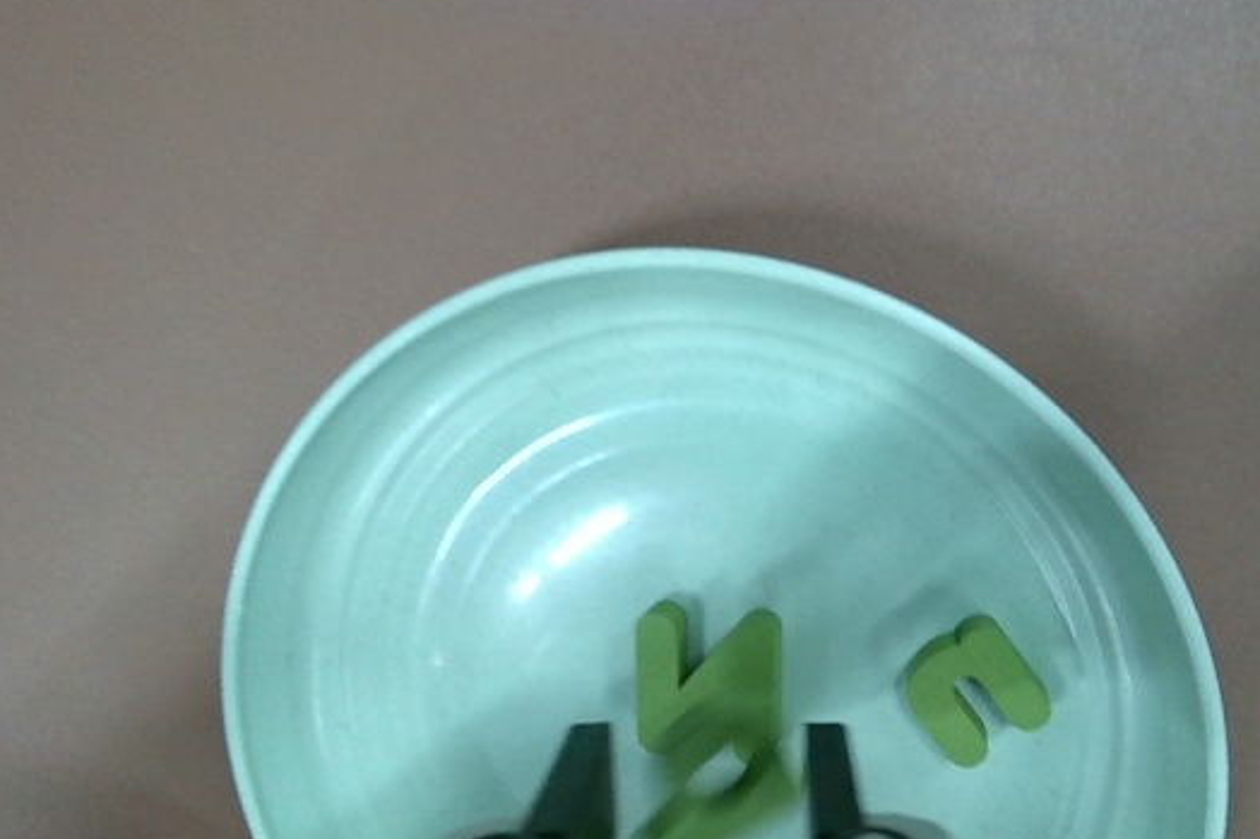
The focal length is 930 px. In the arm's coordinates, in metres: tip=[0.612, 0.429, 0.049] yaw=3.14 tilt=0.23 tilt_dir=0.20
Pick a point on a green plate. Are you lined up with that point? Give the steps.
Green plate: at (477, 474)
Where the gripper would land: (741, 705)
Offset right in the picture ~ -0.059 m
Offset up in the picture ~ 0.044 m
Picture right, in the arm's axes = (cos(yaw), sin(yaw)) = (cos(3.14), sin(3.14)) = (-1.000, 0.002)
Picture up, in the arm's axes = (-sin(yaw), cos(yaw)) = (-0.002, -1.000)
Move = offset right * picture right + offset up * picture up = -0.059 * (-1.000, 0.002) + 0.044 * (-0.002, -1.000) = (0.059, -0.044) m
Target = tip + move = (0.612, 0.429) + (0.059, -0.044) = (0.671, 0.385) m
Length of the move = sqrt(0.059**2 + (-0.044)**2) = 0.074 m
Lined up (within 0.02 m)? 0.074 >= 0.02, so no
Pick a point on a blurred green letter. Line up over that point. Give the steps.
Blurred green letter: at (708, 813)
Where the gripper would land: (741, 705)
Offset right in the picture ~ -0.008 m
Offset up in the picture ~ -0.025 m
Picture right, in the arm's axes = (cos(yaw), sin(yaw)) = (cos(3.14), sin(3.14)) = (-1.000, 0.002)
Picture up, in the arm's axes = (-sin(yaw), cos(yaw)) = (-0.002, -1.000)
Move = offset right * picture right + offset up * picture up = -0.008 * (-1.000, 0.002) + (-0.025) * (-0.002, -1.000) = (0.008, 0.025) m
Target = tip + move = (0.612, 0.429) + (0.008, 0.025) = (0.620, 0.454) m
Length of the move = sqrt(0.008**2 + 0.025**2) = 0.026 m
Already lined up (within 0.02 m)? 0.026 >= 0.02, so no
